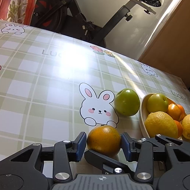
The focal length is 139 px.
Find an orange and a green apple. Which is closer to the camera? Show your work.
Orange: pixel (104, 140), depth ≈ 13.6 cm
Green apple: pixel (127, 102), depth ≈ 22.0 cm
Comparison: 13.6 < 22.0
Closer to the camera: orange
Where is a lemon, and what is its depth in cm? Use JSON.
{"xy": [161, 125], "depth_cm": 19.8}
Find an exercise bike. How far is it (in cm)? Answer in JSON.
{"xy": [112, 20], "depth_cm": 83.2}
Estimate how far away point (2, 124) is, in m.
0.137
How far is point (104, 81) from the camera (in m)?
0.289
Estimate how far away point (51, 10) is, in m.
0.836
